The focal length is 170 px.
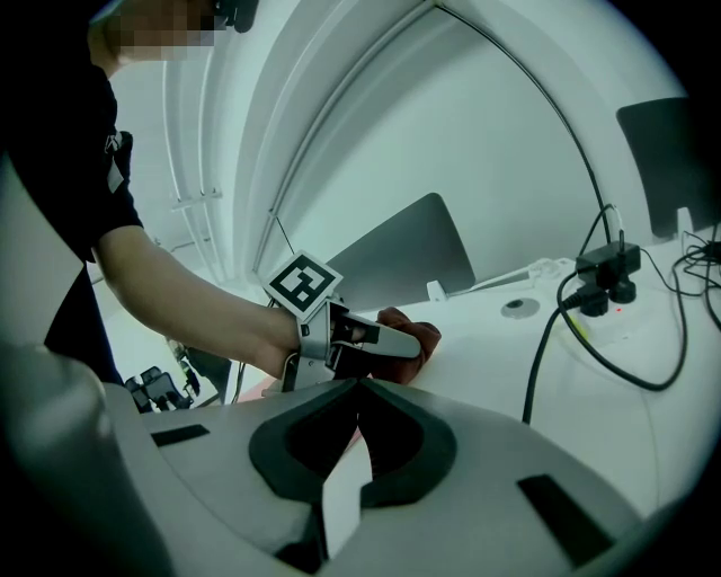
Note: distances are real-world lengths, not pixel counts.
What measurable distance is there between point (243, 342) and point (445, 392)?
0.232 meters

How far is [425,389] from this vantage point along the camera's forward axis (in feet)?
0.647

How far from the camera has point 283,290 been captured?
165mm

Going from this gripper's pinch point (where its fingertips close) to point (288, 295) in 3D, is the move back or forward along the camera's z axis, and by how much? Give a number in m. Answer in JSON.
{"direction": "forward", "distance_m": 0.057}

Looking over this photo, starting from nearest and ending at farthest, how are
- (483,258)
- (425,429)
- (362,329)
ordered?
(425,429) → (362,329) → (483,258)

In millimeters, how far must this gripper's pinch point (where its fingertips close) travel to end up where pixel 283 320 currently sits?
92

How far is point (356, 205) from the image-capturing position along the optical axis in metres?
0.817

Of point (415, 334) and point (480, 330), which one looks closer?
point (415, 334)

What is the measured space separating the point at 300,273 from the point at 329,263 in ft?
1.684

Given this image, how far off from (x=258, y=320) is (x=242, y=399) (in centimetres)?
44.7

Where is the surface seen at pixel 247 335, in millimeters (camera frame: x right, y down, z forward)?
(-112, 43, 151)

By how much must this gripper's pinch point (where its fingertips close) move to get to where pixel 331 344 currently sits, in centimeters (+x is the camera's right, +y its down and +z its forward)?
(-2.2, 0.2, 6.7)

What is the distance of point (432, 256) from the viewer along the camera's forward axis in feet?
1.299

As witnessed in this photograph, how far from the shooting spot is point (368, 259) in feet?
1.753

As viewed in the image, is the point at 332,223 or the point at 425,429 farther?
the point at 332,223

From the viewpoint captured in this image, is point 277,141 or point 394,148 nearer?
point 394,148

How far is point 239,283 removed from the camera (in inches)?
117.28

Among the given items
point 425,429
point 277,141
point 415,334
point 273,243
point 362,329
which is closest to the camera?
point 425,429

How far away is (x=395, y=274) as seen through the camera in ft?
1.619

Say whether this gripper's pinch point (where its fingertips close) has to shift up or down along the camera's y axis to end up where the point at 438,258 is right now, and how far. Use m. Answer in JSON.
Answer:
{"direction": "up", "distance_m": 0.134}

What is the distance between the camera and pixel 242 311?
15.3 centimetres

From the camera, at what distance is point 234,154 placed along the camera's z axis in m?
0.864

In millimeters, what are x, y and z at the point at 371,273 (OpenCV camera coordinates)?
(37, -62, 555)

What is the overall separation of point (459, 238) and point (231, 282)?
151.26 inches

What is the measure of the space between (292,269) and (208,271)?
3.512 meters

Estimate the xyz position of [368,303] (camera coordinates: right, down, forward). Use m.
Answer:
(0.034, 0.043, 0.634)

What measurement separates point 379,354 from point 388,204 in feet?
2.302
